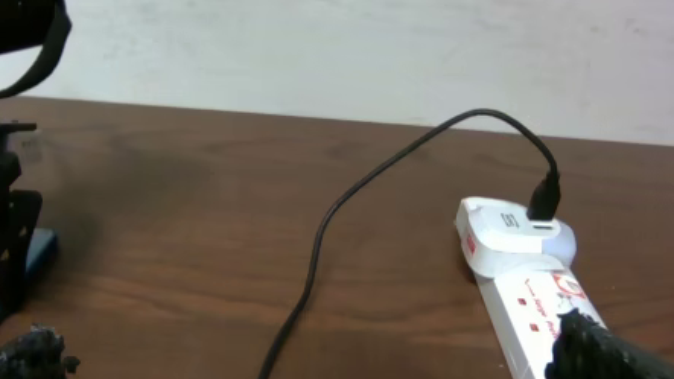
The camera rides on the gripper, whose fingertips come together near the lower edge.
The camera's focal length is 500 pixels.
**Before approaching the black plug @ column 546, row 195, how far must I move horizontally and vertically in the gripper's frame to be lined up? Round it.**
right by 17 centimetres, down by 7 centimetres

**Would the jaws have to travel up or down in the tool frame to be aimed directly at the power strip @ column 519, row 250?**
down

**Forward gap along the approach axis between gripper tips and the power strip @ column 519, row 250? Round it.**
21 centimetres

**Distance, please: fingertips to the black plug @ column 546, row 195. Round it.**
29 centimetres

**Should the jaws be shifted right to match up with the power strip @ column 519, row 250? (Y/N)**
Y

